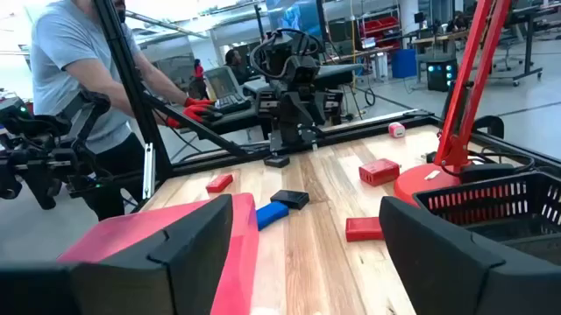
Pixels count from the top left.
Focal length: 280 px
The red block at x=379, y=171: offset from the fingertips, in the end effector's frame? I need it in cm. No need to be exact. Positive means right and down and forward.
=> (+16, +14, +36)
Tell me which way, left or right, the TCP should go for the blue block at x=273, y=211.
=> left
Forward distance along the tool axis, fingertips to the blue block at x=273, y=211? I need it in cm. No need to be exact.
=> 31
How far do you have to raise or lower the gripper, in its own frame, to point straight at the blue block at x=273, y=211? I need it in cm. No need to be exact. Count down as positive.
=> +19
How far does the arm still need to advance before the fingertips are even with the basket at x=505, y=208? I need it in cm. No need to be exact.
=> 21
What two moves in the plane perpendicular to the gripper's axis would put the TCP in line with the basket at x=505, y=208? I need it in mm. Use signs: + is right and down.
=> (+264, +123)
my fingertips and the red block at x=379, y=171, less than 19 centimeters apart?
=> no
